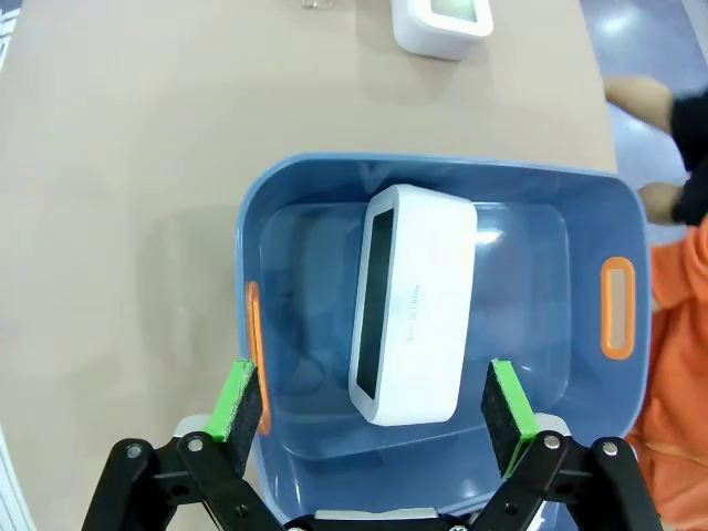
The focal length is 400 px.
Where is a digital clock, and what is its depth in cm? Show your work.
Location: (410, 304)
Edges: (400, 424), (425, 189)
Span in pixels = sqrt((425 - 400)**2 + (424 - 189)**2) = 236 px
Physical span ~ 12.8 cm
Distance = focal length * physical span / span in pixels = 400 * 12.8 / 236 = 21.7 cm
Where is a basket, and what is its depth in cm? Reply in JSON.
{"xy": [443, 172], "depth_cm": 21.6}
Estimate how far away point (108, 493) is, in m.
0.070
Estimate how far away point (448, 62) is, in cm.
30.5
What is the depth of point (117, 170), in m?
0.243
